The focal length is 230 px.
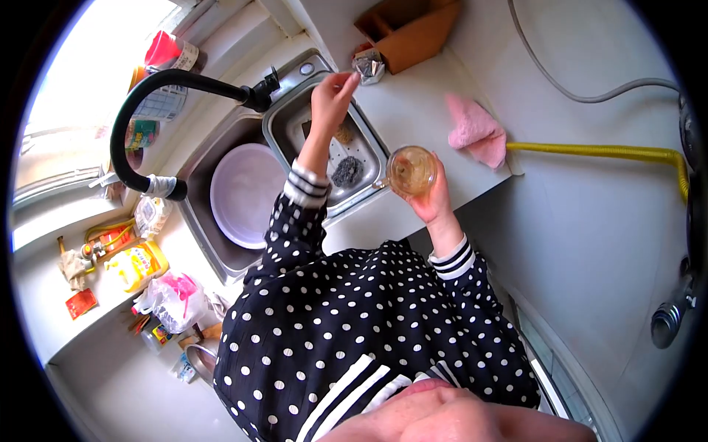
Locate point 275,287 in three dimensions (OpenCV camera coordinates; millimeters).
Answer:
(-90, 67, 227)

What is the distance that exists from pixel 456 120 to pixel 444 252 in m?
0.254

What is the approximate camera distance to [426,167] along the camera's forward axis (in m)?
0.373

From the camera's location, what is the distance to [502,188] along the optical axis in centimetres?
50.2

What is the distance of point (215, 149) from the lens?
586mm

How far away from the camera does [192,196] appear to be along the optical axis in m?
0.622

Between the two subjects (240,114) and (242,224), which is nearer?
(240,114)

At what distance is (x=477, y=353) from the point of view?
8.10 inches

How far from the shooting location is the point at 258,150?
68.1cm

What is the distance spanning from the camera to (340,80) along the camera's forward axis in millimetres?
321

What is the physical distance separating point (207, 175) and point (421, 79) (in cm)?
70.2

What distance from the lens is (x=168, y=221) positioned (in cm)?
58.1

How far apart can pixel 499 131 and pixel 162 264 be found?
1.084 m

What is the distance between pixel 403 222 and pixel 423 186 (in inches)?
5.02

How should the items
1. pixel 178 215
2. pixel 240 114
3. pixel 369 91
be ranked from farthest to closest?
pixel 178 215 → pixel 240 114 → pixel 369 91

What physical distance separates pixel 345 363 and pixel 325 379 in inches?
1.02

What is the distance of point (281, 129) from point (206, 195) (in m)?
0.362

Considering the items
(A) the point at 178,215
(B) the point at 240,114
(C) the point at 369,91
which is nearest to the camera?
(C) the point at 369,91

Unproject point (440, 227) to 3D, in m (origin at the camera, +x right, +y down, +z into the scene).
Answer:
(0.139, 0.003, 0.368)

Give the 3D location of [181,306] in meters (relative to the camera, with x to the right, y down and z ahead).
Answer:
(-0.534, 0.245, 0.491)

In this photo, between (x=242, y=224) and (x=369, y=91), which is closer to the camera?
(x=369, y=91)

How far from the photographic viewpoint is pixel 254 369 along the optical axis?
0.152 meters
